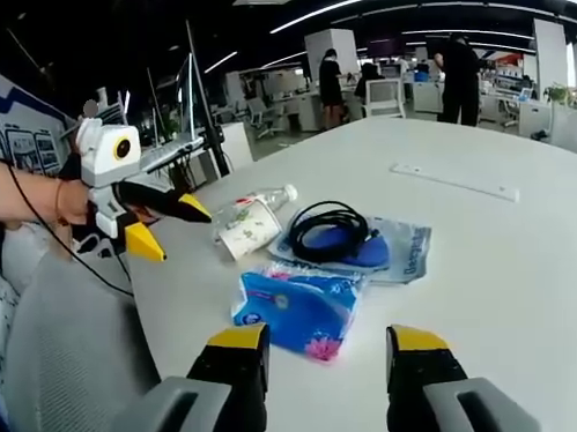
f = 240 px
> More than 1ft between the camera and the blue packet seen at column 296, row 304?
No
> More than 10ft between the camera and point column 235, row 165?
No
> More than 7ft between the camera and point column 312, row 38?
Yes
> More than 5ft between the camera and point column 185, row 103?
No
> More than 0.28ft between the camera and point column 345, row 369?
Yes
